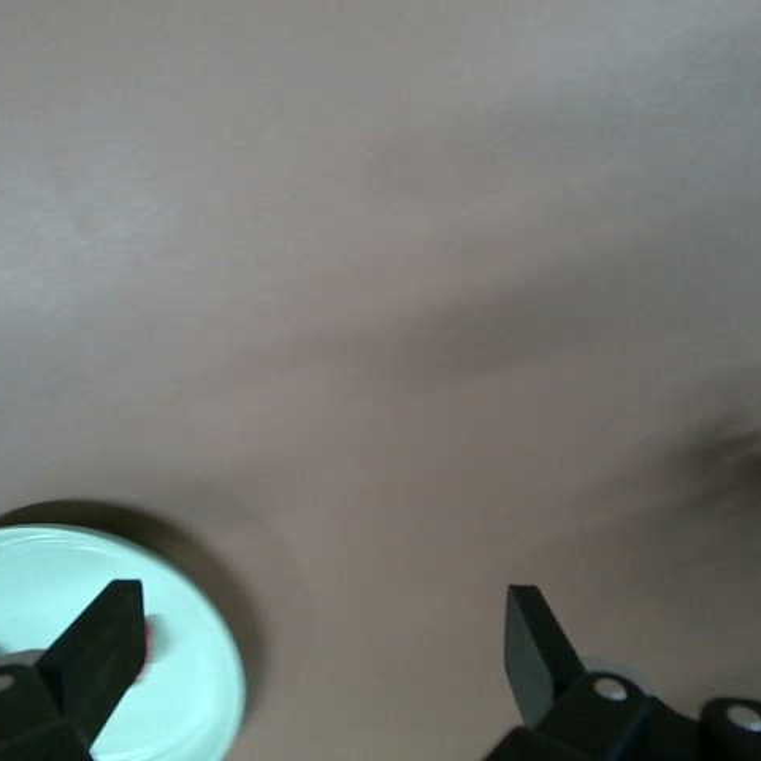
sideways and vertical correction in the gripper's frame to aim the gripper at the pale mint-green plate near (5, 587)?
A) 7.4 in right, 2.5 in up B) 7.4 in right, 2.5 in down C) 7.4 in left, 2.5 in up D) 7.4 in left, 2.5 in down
D

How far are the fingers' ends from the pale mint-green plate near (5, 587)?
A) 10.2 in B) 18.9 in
A

